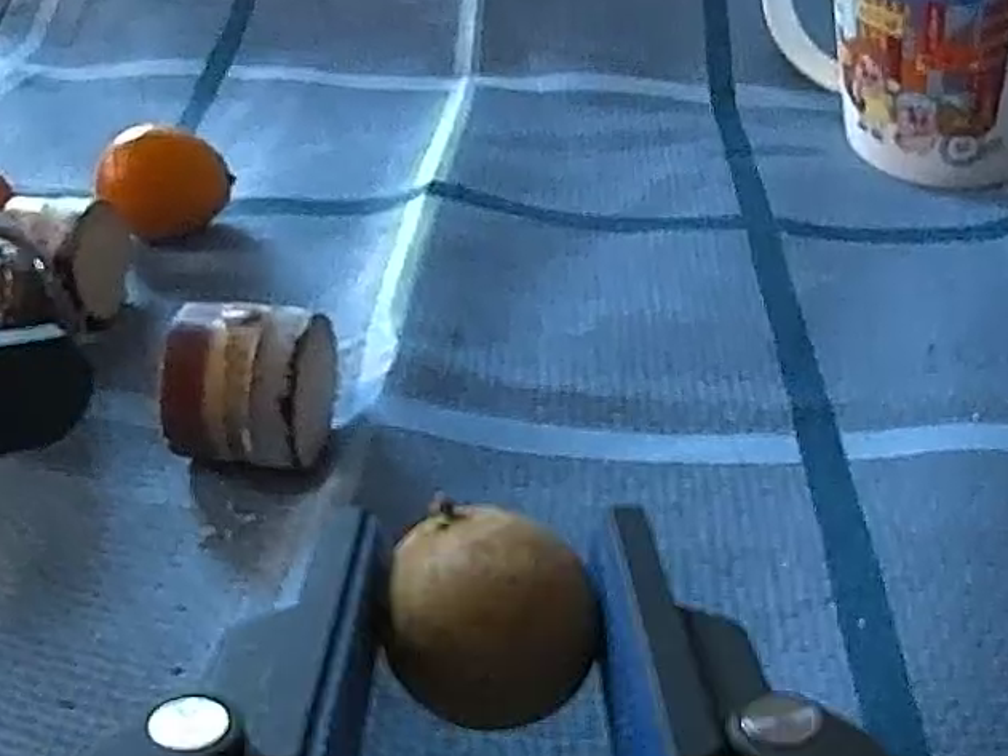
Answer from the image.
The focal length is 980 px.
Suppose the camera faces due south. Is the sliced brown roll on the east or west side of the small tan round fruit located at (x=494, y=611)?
East

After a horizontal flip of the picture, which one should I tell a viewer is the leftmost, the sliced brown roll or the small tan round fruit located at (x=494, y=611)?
The small tan round fruit

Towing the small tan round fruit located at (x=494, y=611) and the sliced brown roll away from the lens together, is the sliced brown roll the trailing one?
No

